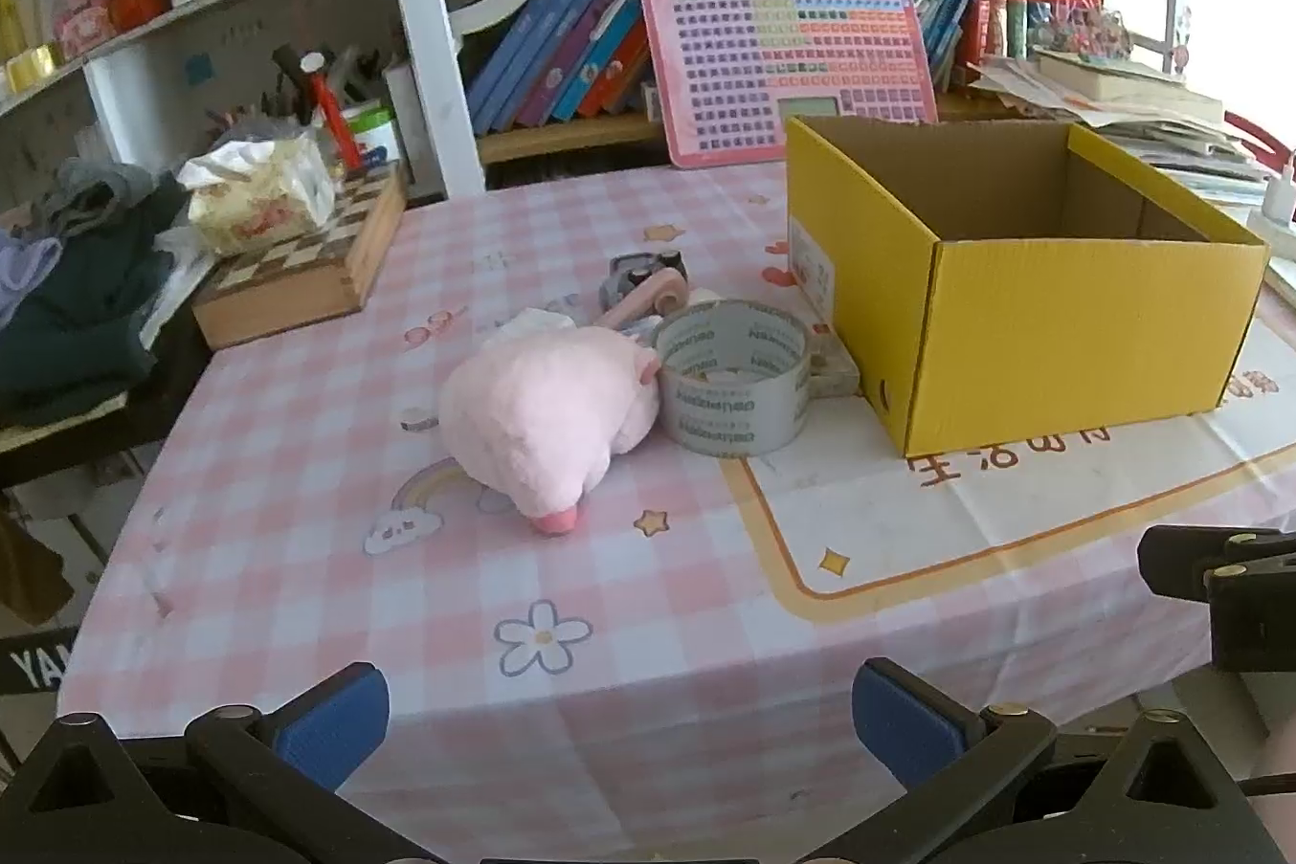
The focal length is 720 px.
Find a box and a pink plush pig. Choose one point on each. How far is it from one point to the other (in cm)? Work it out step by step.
Box: at (1011, 281), depth ≈ 27.7 cm
Pink plush pig: at (537, 410), depth ≈ 30.7 cm
Offset across the image ≈ 21.9 cm
Depth offset = 30.7 - 27.7 = 3.0 cm
Distance = √(offset across the image² + depth offset²) = √(21.9² + 3.0²) = 22.1 cm
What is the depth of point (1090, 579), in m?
0.280
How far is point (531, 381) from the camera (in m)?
0.308
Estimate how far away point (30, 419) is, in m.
0.471
